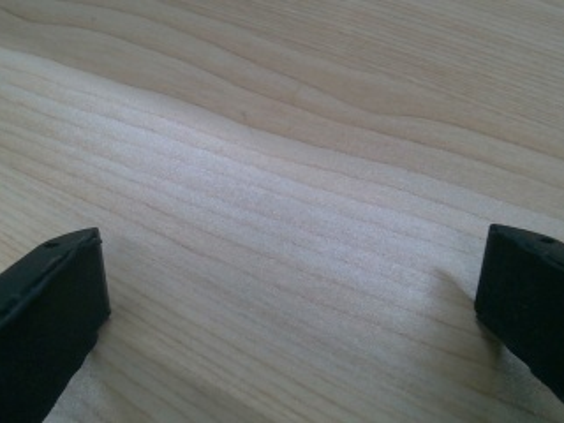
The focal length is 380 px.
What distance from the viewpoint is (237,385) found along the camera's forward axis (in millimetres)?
89

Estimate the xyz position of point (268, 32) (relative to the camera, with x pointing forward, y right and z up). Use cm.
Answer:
(14.3, -0.5, 6.7)

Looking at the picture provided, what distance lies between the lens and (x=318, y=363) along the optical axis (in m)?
0.092

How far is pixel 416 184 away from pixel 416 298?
0.035m

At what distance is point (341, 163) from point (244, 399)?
7.1 cm

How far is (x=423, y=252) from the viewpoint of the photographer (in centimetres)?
10.6

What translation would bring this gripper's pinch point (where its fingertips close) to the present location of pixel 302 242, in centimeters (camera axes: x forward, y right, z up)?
(-0.7, 0.4, -0.2)

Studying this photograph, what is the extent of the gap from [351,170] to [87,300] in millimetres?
80

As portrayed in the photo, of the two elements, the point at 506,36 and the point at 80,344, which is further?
the point at 506,36

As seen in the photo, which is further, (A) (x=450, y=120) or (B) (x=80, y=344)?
(A) (x=450, y=120)

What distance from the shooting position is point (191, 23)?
144 mm

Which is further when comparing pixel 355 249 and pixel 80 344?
pixel 355 249

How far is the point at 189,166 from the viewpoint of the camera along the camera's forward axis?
0.115 metres

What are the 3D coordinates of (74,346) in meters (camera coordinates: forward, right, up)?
(0.068, -0.038, -0.025)

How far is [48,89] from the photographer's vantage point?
126 mm

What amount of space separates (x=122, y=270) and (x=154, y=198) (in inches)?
0.89

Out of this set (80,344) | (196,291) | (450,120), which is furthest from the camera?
(450,120)

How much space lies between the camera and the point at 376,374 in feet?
0.301

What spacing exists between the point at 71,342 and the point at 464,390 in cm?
8.6

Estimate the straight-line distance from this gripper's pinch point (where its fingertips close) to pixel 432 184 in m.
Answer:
0.045

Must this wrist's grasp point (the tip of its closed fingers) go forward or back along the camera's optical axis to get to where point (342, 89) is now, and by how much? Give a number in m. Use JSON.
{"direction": "forward", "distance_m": 0.019}

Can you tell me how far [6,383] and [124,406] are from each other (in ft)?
0.127

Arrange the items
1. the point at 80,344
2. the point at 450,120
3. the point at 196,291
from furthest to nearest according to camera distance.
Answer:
1. the point at 450,120
2. the point at 196,291
3. the point at 80,344

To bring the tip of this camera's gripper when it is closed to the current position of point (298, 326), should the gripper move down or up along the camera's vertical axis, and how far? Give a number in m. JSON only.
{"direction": "down", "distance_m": 0.022}

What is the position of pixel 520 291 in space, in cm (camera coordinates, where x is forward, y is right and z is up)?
(7.4, 4.5, -1.5)

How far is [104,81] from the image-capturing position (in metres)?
0.129

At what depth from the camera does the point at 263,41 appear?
14.1 cm
